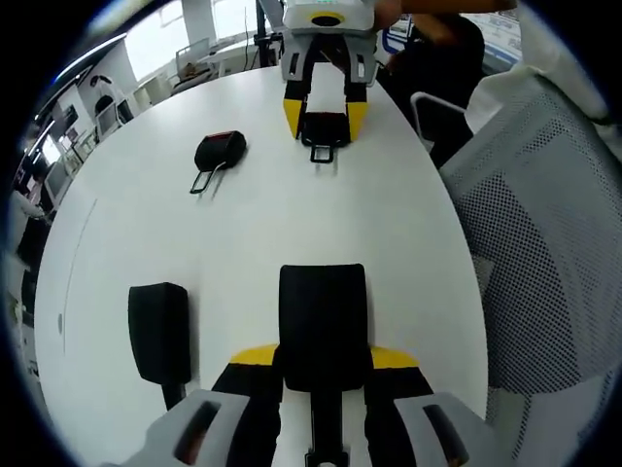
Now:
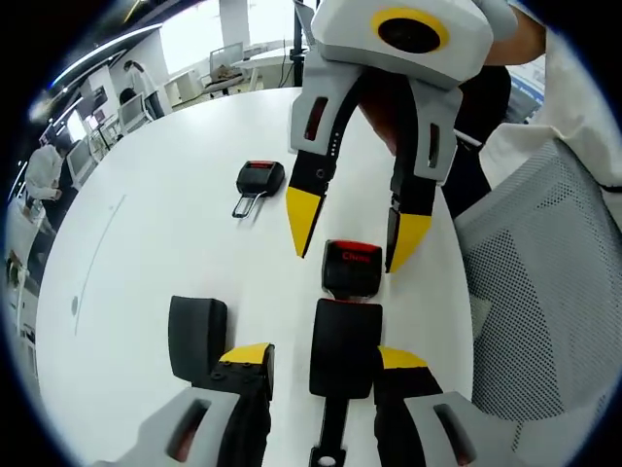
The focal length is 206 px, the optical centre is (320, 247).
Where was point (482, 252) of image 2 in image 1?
[476, 200]
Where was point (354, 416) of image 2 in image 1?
[349, 411]
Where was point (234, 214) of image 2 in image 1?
[193, 190]
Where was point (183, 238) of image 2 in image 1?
[145, 227]
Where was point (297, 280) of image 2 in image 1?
[262, 249]
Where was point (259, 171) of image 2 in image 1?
[218, 142]
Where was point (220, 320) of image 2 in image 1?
[177, 306]
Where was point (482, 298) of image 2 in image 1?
[483, 252]
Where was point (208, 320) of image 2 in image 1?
[163, 307]
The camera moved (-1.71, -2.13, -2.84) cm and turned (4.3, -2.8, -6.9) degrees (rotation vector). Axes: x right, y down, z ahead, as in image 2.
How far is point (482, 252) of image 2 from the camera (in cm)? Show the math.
Same point in image 1: (476, 200)
Lens distortion: too large to triangulate
Depth ~ 18.5 cm
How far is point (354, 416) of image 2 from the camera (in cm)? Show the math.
Same point in image 1: (349, 411)
Lens distortion: too large to triangulate
Depth ~ 12.3 cm
